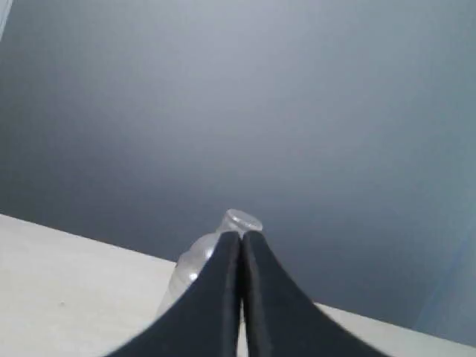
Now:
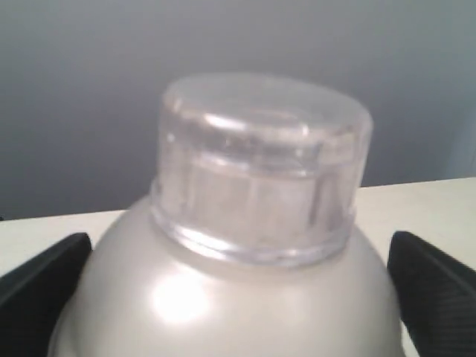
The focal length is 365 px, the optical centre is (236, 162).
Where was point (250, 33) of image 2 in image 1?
[272, 173]
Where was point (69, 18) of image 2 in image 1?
[162, 136]
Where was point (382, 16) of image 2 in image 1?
[369, 187]
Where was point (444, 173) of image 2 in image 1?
[410, 328]
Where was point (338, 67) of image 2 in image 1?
[330, 213]
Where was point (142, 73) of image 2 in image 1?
[193, 179]
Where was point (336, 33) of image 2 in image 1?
[333, 189]
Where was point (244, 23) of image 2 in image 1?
[269, 166]
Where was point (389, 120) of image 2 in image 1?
[365, 266]
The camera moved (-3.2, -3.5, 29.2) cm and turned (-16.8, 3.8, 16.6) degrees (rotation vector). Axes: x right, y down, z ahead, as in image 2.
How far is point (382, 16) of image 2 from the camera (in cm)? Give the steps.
Same point in image 1: (369, 187)
Lens distortion: small
With the camera's turn undone = (369, 187) rotated by (16.8, -3.8, -16.6) degrees = (333, 44)
Parallax in x = 333 - 382 = -49 px
Pixels from centre = 333 - 236 = 97 px
Depth = (focal length * move right - pixels from centre * move ahead) / parallax = (365 * (-3.2) - 97 * 29.2) / (-49) = (-1168 - 2832.4) / (-49) = -4000.4 / (-49) = 81.6 cm
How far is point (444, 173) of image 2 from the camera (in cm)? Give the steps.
Same point in image 1: (410, 328)
Lens distortion: small
With the camera's turn undone = (410, 328) rotated by (16.8, -3.8, -16.6) degrees = (393, 163)
Parallax in x = 393 - 444 = -51 px
Pixels from centre = 393 - 236 = 157 px
Depth = (focal length * move right - pixels from centre * move ahead) / parallax = (365 * (-3.2) - 157 * 29.2) / (-51) = (-1168 - 4584.4) / (-51) = -5752.4 / (-51) = 112.8 cm
